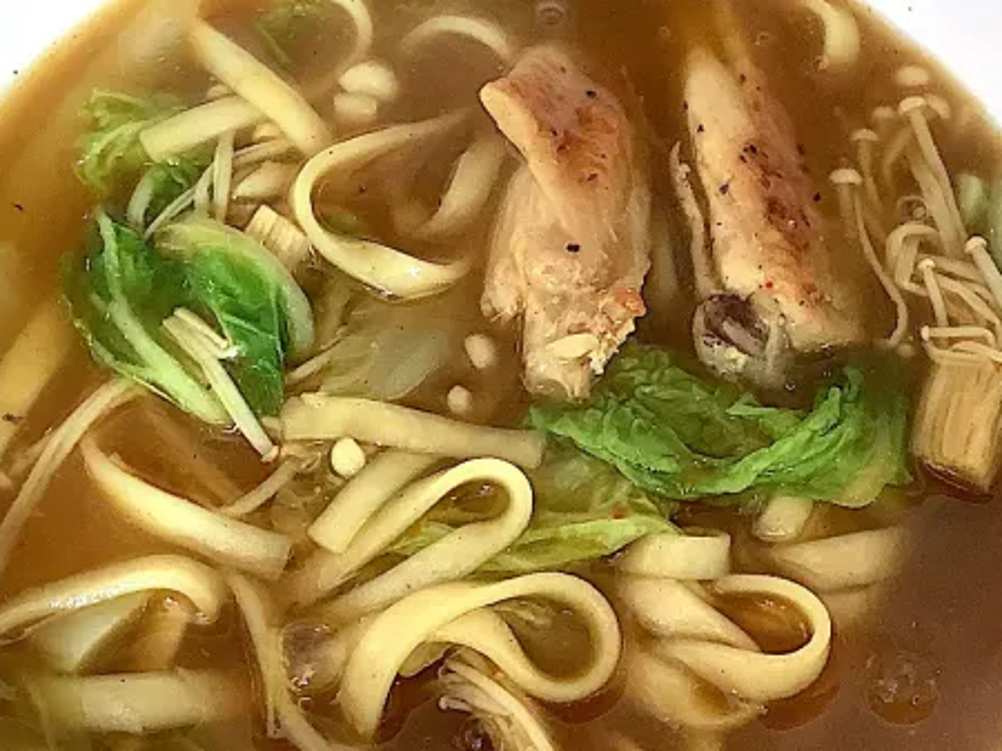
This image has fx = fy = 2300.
The range from the camera to the lettuce leaf located at (735, 433) is 309 mm.
The depth of the point at (880, 194) is 338 mm.
The distance of the lettuce leaf located at (735, 433) from the curry udon soup located at (475, 462) is about 35 mm.
The z-distance from the camera to the curry udon soup located at (475, 462) is 304 mm.
In this image, the depth of the point at (341, 384) is roughly 311 mm.
In this image, the depth of the point at (87, 7) is roughly 330 mm.
The range from the camera to the point at (811, 326) is 317 mm.
